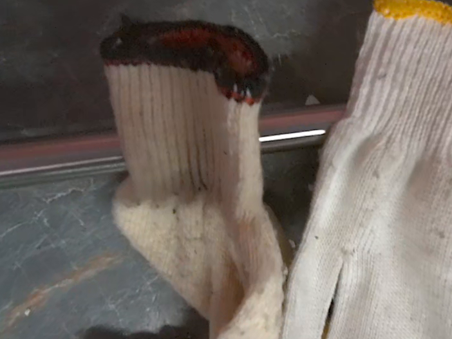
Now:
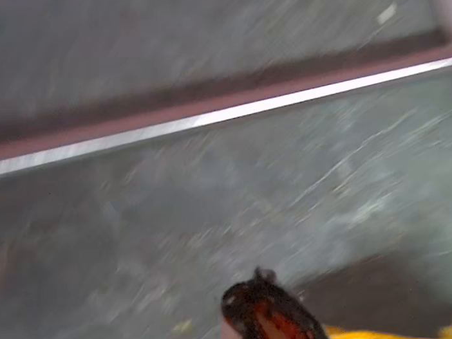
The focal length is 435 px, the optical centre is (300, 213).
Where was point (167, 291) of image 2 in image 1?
out of view
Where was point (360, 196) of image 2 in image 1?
out of view
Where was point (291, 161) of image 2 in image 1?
out of view
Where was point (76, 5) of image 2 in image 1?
out of view
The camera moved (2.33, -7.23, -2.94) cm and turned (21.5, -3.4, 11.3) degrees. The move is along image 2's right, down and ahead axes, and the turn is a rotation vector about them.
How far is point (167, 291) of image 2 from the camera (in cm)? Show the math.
In image 1: out of view, so can't triangulate
Estimated depth ≈ 23.7 cm
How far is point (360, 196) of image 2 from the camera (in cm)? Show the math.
In image 1: out of view, so can't triangulate
Estimated depth ≈ 26.5 cm
